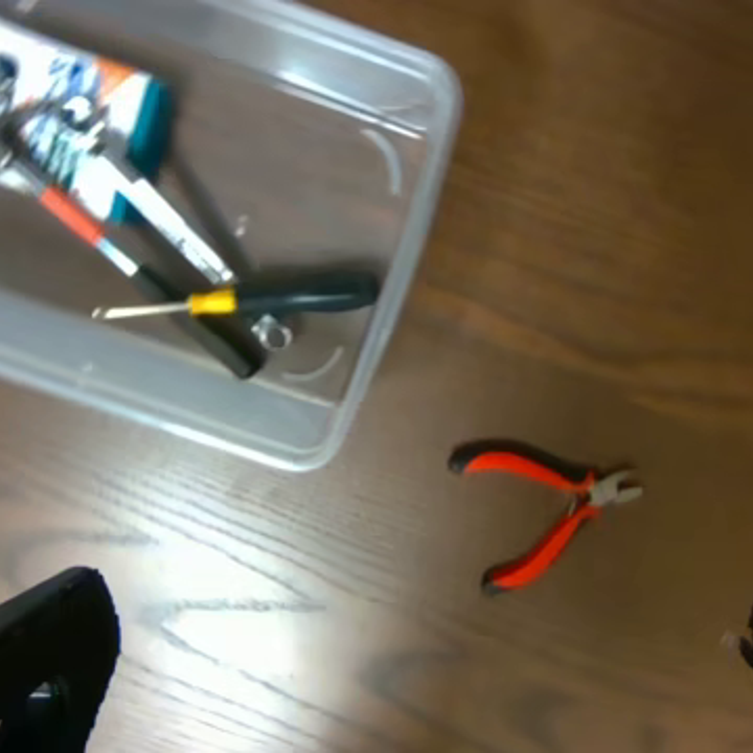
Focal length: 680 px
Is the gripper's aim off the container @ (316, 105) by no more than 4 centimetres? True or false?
false
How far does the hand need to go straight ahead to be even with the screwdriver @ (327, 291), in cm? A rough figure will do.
27 centimetres
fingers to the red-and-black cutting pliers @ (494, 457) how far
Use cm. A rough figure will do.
30 centimetres
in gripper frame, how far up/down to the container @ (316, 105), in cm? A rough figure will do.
up by 5 centimetres
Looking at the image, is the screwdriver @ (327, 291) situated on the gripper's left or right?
left
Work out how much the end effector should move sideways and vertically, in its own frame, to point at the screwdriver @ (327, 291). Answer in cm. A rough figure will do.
left by 5 centimetres / down by 4 centimetres
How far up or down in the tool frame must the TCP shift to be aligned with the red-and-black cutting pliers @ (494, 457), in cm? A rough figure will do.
down by 13 centimetres
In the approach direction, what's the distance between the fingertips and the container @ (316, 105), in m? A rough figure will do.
0.33 metres
